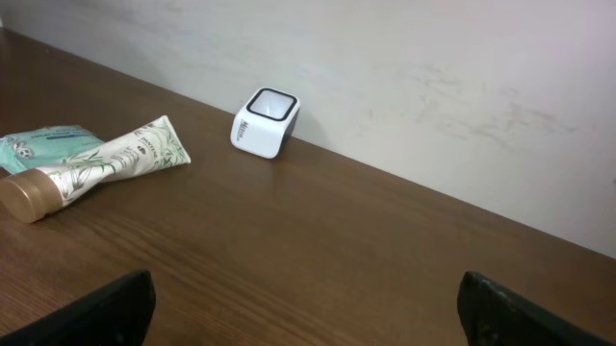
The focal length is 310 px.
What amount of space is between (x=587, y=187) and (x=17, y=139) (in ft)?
2.712

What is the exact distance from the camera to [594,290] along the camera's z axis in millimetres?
453

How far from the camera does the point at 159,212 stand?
36.5 cm

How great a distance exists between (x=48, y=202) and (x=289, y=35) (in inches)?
18.23

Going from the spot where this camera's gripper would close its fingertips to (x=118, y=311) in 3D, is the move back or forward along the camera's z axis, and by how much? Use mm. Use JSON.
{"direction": "back", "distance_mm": 17}

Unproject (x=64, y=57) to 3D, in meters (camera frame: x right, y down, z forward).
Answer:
(-0.579, -0.276, 0.743)

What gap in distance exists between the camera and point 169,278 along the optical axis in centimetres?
29.3

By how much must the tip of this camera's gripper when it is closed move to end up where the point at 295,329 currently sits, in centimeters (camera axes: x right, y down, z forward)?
(-0.9, 10.6, 18.4)

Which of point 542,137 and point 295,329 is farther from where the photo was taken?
point 542,137

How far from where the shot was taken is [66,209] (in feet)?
1.094

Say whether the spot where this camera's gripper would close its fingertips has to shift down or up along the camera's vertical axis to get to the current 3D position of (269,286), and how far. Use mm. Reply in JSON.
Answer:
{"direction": "down", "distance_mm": 81}

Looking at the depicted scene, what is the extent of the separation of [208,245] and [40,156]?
21.4cm

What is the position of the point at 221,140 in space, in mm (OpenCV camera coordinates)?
(-151, -56, 567)

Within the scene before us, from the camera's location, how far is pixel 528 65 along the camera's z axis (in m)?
0.485

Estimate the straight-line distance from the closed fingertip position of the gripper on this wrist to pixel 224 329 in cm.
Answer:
20.6

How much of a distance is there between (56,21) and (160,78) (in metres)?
0.312

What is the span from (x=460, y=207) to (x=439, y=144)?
0.404 ft

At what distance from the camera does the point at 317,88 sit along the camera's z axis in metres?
0.611

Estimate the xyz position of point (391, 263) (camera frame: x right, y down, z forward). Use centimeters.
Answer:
(10.8, 11.5, 39.0)

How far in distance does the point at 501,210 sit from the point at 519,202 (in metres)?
0.033

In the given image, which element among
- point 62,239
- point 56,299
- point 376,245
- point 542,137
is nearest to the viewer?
point 56,299

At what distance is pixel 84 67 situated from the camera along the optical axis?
72.0cm

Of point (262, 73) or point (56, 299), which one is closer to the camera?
point (56, 299)

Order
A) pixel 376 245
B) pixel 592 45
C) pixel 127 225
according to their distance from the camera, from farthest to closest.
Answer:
pixel 592 45 > pixel 376 245 > pixel 127 225

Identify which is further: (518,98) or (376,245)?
(518,98)

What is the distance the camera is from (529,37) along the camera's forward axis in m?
0.470

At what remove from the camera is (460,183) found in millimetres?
594
